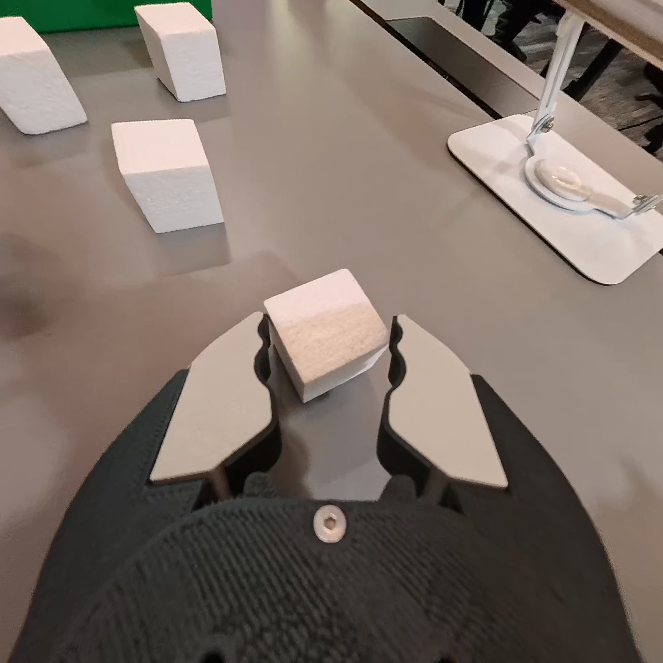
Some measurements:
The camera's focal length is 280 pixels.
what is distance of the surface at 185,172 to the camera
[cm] 17.3
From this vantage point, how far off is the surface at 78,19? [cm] 28.3
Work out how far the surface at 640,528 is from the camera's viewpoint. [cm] 16.9
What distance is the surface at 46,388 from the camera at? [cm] 15.2
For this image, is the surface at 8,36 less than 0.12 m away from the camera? No
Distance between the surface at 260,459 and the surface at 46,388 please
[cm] 16.0
